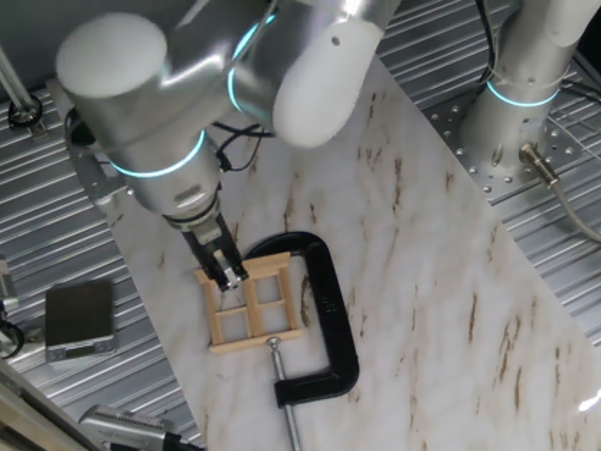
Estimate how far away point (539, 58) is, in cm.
98.5
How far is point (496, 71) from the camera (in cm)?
105.5
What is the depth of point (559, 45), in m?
0.964
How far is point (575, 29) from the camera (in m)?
0.945
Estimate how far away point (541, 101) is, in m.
1.074
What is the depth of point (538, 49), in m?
0.973
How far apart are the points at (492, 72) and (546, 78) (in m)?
0.090
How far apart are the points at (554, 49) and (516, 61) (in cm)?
5.9
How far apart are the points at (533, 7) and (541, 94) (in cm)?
16.8
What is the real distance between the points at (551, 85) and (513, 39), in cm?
10.8
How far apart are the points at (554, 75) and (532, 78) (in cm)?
3.5
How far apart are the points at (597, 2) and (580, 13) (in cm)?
3.4
